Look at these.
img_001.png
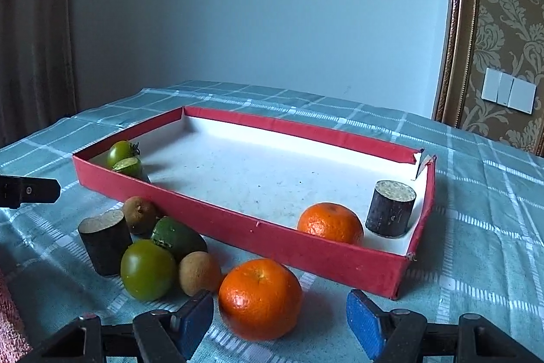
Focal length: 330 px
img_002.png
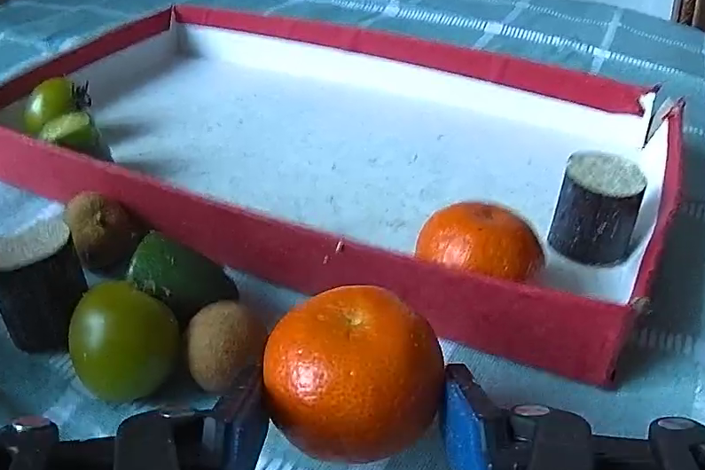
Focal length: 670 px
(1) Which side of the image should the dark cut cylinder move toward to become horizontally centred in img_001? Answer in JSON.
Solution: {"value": "right"}
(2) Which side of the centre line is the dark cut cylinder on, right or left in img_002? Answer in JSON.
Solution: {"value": "right"}
